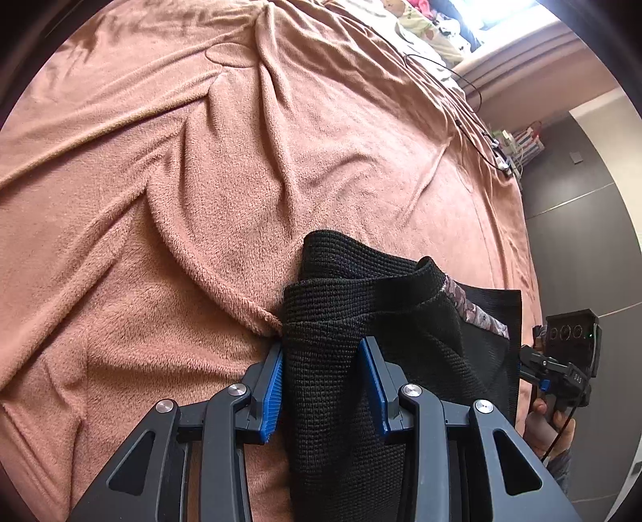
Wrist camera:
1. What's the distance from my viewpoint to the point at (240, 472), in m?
It's about 0.048 metres away.
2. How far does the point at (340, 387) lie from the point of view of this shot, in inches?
Around 4.0 inches.
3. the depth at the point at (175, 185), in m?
The depth is 0.101 metres.
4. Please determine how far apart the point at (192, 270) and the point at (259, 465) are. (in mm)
I get 92 millimetres.
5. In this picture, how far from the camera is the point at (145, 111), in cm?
Roughly 9.3 centimetres.
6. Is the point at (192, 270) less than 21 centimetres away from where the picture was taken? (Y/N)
Y.
